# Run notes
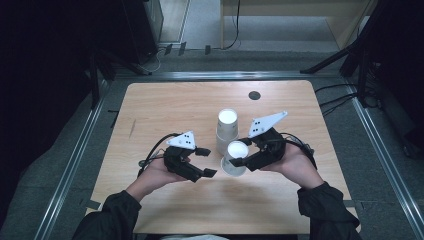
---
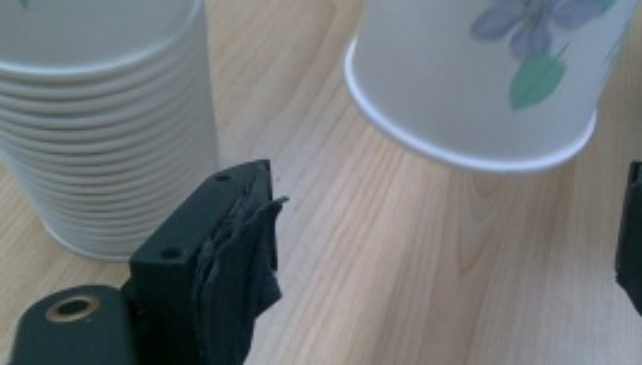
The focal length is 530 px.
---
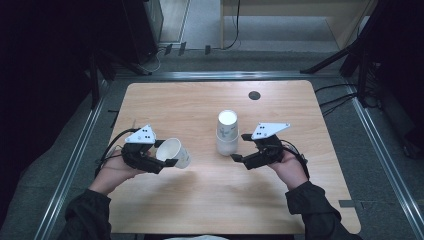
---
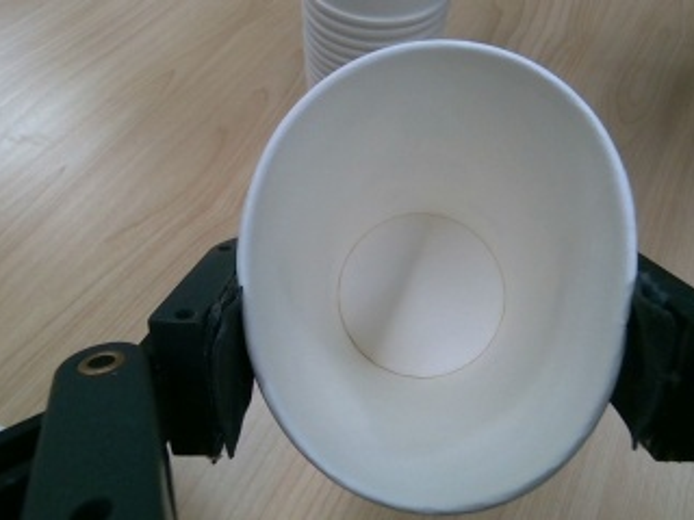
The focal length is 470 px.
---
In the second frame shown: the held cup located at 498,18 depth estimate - 10.1 centimetres.
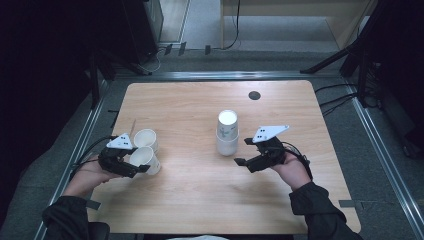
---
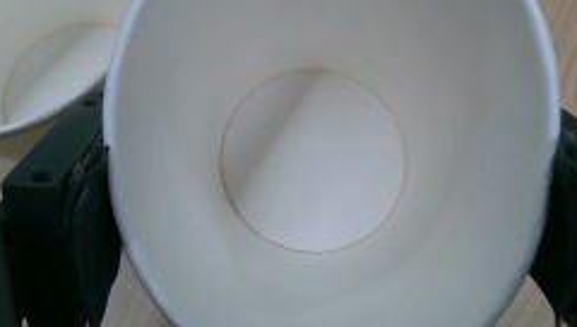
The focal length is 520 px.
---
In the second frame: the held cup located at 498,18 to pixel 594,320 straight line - 17.7 centimetres.
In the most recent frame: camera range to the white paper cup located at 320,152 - 14.0 centimetres.
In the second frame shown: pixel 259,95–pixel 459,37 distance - 18.4 centimetres.
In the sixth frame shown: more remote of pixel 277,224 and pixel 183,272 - Pixel 277,224.
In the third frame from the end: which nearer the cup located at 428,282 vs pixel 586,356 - Pixel 586,356.
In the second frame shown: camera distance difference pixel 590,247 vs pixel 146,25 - 9.7 centimetres.
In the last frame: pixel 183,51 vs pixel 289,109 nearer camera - Pixel 183,51.
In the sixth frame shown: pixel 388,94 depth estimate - 13.2 centimetres.
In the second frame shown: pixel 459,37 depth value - 10.6 centimetres.
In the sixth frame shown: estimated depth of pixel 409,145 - 13.0 centimetres.
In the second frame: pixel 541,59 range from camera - 10.5 centimetres.
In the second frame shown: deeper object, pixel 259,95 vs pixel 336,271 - Pixel 259,95.
